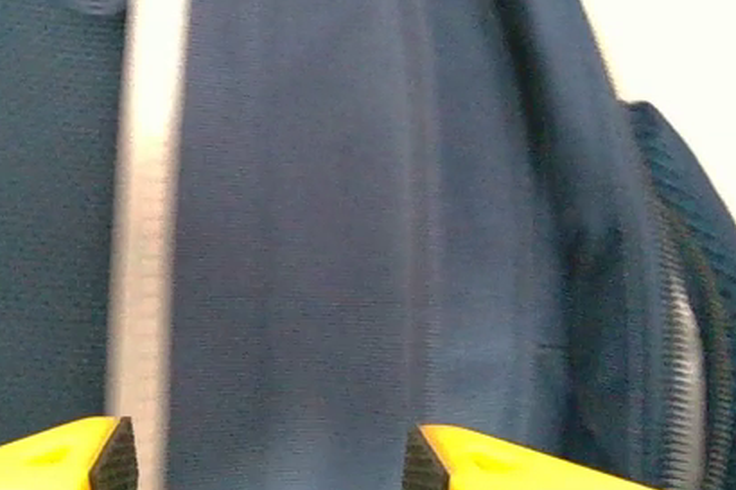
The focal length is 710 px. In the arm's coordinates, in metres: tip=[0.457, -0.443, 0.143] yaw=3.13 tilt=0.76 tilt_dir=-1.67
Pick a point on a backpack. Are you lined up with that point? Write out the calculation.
Backpack: at (167, 96)
Where the gripper would land if lowered straight down: (254, 446)
Error right in the picture ≈ -0.019 m
Error up in the picture ≈ 0.066 m
Picture right, in the arm's axes = (cos(yaw), sin(yaw)) = (cos(3.13), sin(3.13)) = (-1.000, 0.012)
Picture up, in the arm's axes = (-sin(yaw), cos(yaw)) = (-0.012, -1.000)
Move = error right · picture right + error up · picture up = -0.019 · (-1.000, 0.012) + 0.066 · (-0.012, -1.000) = (0.018, -0.066) m
Target = tip + move = (0.457, -0.443) + (0.018, -0.066) = (0.475, -0.509) m
Distance to move = √(0.018² + (-0.066)²) = 0.068 m
Lined up (within 0.02 m)? 0.068 ≥ 0.02, so no
